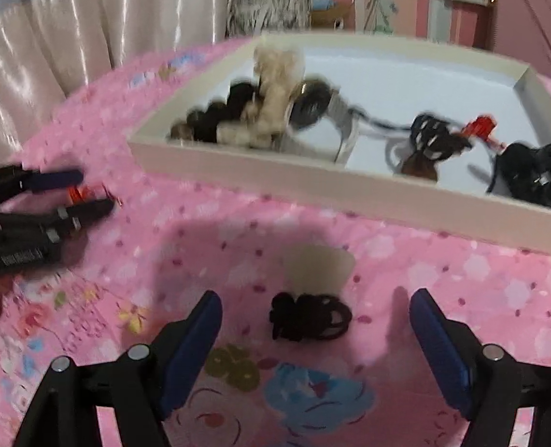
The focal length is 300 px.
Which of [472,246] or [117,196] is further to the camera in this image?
[117,196]

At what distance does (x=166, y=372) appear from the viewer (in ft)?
0.227

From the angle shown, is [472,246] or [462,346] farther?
[472,246]

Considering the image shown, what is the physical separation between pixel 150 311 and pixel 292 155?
0.111m

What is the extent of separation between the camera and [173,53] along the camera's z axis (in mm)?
454

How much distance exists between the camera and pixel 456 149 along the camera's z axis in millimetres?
137

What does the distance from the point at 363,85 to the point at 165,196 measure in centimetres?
20.2

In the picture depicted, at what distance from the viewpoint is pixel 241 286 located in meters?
0.141

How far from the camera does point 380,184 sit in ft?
0.437

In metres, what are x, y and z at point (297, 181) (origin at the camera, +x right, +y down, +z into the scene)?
(0.012, -0.022, 0.156)

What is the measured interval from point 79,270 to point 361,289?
0.175 meters

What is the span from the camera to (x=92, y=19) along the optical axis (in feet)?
1.293

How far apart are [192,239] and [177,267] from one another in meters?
0.019

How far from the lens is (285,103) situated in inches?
5.79

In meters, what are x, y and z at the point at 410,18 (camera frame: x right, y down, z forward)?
(0.479, -0.771, 0.828)

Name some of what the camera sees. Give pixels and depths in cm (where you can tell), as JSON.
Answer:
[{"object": "watch", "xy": [313, 103], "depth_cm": 19.7}, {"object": "cream scrunchie", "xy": [275, 74], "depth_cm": 15.0}, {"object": "red-knot pendant", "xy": [477, 129], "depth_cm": 17.6}, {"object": "white tray", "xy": [361, 199], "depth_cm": 14.7}, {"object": "black hair tie", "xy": [308, 319]}]

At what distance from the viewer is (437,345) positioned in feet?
0.255
